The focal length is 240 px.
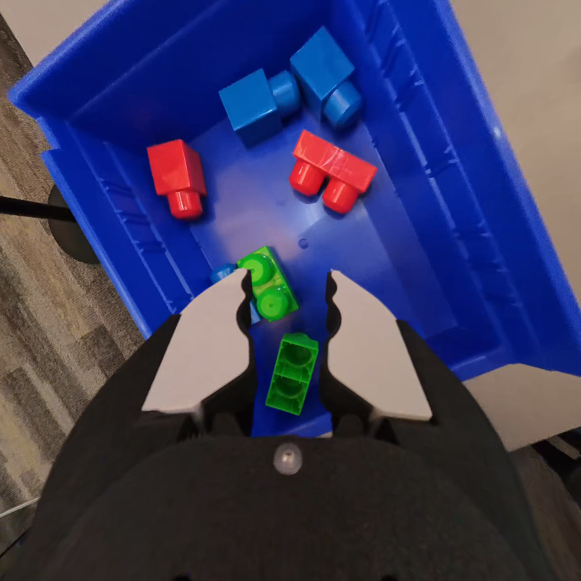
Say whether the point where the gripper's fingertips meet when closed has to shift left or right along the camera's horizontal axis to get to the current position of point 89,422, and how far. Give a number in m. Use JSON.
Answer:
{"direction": "left", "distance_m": 0.047}

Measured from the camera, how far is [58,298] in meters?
1.145

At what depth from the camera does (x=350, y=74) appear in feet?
0.576

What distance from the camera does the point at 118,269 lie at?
0.148 meters

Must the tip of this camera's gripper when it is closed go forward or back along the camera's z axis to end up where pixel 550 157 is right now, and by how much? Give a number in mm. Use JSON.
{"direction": "forward", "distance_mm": 53}

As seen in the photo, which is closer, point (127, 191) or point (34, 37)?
point (127, 191)

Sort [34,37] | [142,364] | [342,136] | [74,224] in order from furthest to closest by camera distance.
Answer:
[74,224], [34,37], [342,136], [142,364]

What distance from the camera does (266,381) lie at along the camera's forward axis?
0.788 ft

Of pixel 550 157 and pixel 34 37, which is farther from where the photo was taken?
pixel 34 37

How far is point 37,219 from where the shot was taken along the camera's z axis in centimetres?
109.3

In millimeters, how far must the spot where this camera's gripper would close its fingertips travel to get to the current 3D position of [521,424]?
273

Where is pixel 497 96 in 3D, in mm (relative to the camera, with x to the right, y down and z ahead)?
(166, -155, 195)

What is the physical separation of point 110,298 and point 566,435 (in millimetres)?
1522

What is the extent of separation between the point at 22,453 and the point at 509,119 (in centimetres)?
223.8

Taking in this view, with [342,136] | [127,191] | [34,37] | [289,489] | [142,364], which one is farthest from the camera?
[34,37]

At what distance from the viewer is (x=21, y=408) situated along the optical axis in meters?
1.277

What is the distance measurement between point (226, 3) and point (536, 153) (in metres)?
0.249

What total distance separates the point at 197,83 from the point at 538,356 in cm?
29.3

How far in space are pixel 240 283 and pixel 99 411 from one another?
65 mm

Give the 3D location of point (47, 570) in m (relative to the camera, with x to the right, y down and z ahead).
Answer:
(-0.037, 0.042, 0.037)

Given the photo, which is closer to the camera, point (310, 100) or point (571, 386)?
point (310, 100)

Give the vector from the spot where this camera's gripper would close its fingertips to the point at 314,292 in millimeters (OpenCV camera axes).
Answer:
(24, 12, 89)

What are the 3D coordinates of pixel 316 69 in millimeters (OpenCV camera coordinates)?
(19, -160, 177)

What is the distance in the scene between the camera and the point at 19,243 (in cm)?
112.0

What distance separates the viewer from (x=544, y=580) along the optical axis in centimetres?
3.9

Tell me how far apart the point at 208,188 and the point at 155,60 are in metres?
0.091

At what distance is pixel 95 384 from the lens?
1.198m
